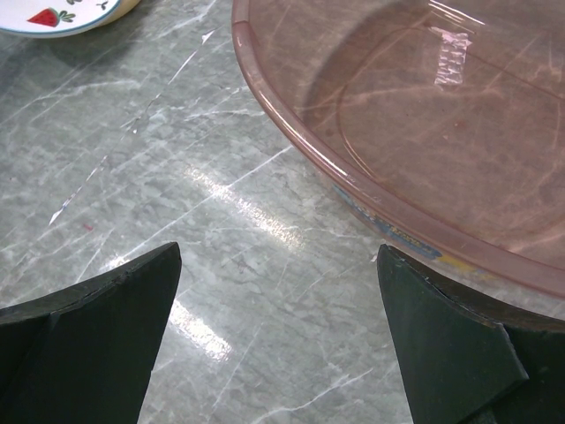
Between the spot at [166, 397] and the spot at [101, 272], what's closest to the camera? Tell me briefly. The nearer one is the spot at [166, 397].
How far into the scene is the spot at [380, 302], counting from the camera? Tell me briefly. About 32.7 cm.
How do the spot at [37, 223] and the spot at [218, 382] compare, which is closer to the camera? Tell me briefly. That would be the spot at [218, 382].
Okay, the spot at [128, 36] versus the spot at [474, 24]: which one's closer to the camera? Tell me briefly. The spot at [474, 24] is closest.
